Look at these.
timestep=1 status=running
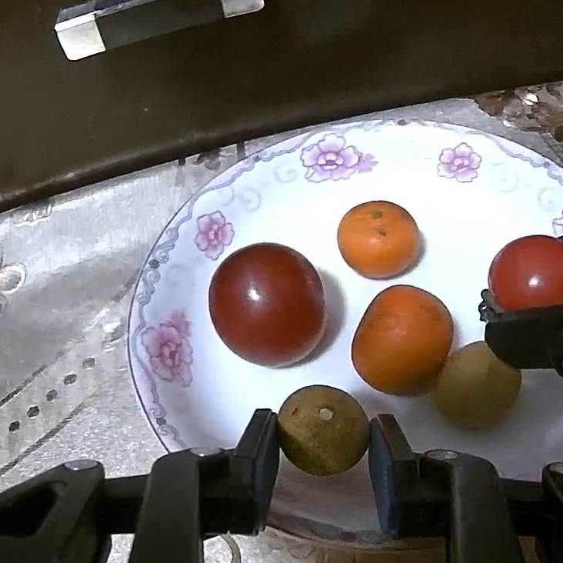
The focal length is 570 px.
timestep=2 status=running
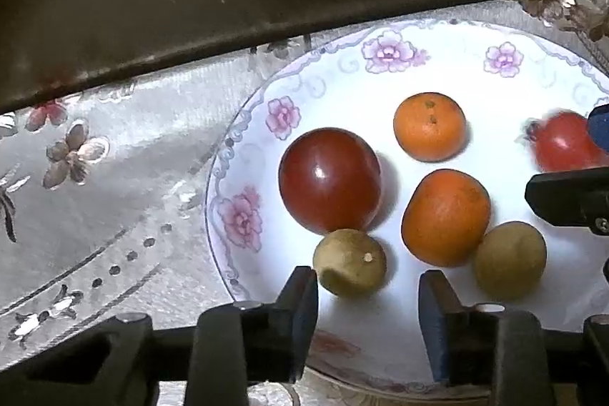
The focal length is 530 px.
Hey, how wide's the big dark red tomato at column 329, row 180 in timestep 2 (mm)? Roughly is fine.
About 39 mm, judging by the image.
